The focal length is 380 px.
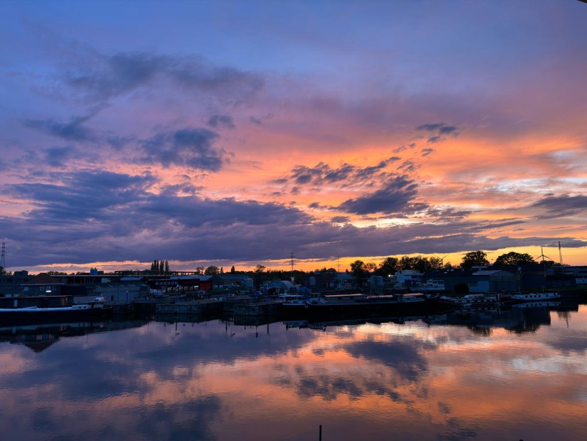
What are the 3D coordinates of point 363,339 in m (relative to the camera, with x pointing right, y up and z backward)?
(10.97, -18.59, -60.00)

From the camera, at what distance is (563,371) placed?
3991 cm

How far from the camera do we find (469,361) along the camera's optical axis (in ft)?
147

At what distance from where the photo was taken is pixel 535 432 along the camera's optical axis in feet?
86.8

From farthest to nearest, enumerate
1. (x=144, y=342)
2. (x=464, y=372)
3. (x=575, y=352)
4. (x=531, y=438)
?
(x=144, y=342)
(x=575, y=352)
(x=464, y=372)
(x=531, y=438)

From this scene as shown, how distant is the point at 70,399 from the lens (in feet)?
112

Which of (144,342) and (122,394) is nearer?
(122,394)

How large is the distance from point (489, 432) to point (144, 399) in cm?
2752

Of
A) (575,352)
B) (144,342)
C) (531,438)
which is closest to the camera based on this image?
(531,438)

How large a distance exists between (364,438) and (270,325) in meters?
53.1

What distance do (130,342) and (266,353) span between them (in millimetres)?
24734

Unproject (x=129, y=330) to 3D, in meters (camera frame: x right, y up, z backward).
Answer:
(-31.60, -21.12, -73.88)

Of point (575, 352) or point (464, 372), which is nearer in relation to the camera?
point (464, 372)

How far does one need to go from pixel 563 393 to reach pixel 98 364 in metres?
49.1

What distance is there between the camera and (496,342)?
5534 cm

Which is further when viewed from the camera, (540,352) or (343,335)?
(343,335)

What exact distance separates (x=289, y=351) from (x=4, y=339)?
51171 mm

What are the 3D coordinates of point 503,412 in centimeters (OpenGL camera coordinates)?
(1607, -1471, -2945)

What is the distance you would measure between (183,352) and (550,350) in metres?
48.1

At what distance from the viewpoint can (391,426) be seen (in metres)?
27.5

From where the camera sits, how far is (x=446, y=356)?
46938 mm

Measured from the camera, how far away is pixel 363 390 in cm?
3472

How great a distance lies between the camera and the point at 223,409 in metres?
31.1
